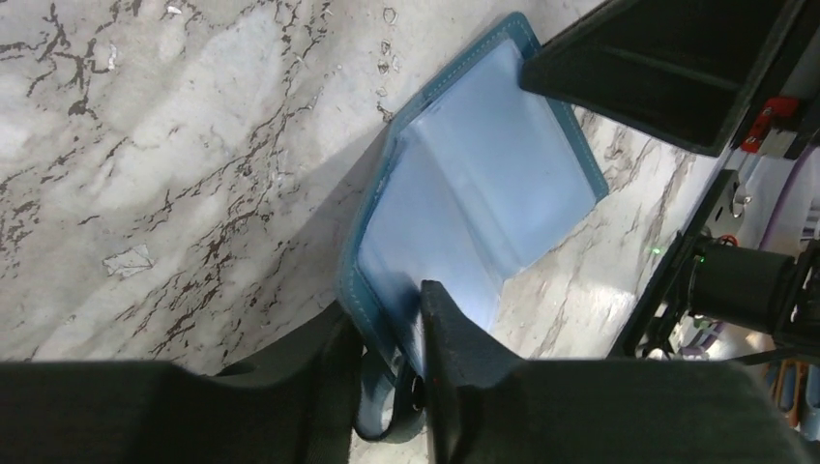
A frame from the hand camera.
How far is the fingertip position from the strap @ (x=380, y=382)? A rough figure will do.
3 centimetres, roughly.
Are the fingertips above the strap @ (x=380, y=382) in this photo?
Yes.
